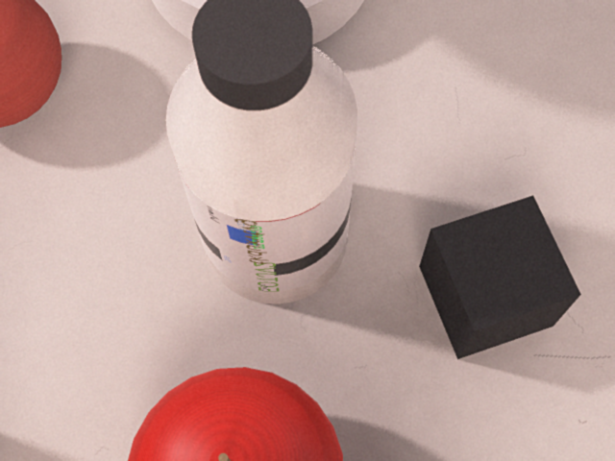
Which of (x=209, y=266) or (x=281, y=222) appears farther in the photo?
(x=209, y=266)

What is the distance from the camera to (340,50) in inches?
14.96

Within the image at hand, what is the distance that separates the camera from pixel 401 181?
0.357 m

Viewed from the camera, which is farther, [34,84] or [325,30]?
[325,30]

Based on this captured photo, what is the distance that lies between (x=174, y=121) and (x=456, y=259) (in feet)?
0.355

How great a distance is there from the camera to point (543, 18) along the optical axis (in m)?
0.385

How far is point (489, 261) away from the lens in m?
0.303

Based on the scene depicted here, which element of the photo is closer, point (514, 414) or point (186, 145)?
point (186, 145)

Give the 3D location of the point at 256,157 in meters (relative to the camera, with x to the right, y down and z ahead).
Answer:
(-0.014, -0.020, 0.241)

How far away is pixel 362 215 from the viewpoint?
13.84 inches

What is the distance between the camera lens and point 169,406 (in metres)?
0.271

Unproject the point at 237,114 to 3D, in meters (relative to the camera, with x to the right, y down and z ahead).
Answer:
(-0.018, -0.030, 0.234)

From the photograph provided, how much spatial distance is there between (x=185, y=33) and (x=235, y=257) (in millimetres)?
122

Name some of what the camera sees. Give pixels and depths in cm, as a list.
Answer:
- bottle (265, 148): 24.0 cm

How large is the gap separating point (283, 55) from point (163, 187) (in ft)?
0.485

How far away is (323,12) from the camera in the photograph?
36.0cm

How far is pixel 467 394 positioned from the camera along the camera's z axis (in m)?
0.325

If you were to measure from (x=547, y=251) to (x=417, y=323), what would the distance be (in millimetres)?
57
